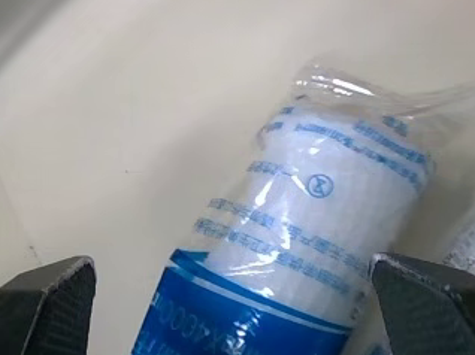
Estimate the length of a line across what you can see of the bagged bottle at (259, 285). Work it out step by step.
True span ≈ 3.6 cm
Endpoints: (185, 243), (347, 335)
Span in the image = √((347 - 185)² + (335 - 243)²) = 186 px
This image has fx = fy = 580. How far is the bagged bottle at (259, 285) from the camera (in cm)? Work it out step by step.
Depth = focal length · true span / span in the image = 580 · 3.6 / 186 = 11.2 cm
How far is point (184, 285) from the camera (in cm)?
11.2
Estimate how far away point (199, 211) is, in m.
0.145
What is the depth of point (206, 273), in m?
0.111
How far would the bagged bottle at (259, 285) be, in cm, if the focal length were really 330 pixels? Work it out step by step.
Depth = focal length · true span / span in the image = 330 · 3.6 / 186 = 6.4 cm
